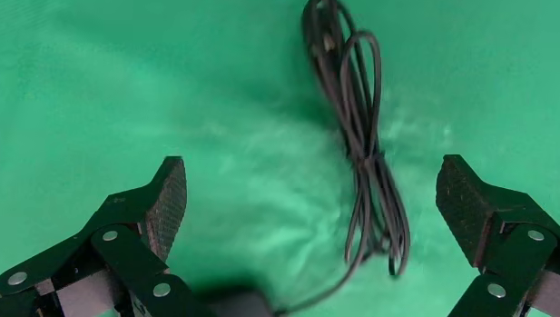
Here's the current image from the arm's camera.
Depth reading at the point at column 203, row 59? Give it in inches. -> The distance between the lens and the point at column 203, row 59 is 6.2 in.
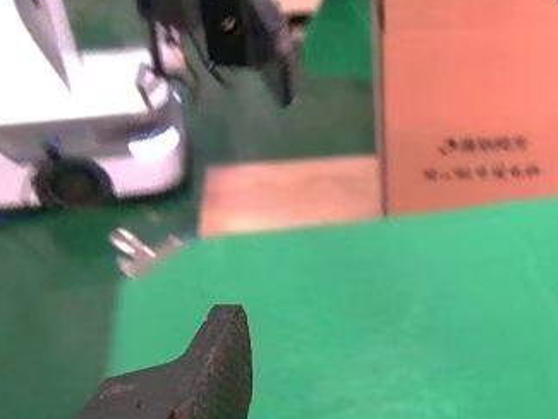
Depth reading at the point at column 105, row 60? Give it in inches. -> The distance between the lens and the point at column 105, row 60 is 92.4 in.
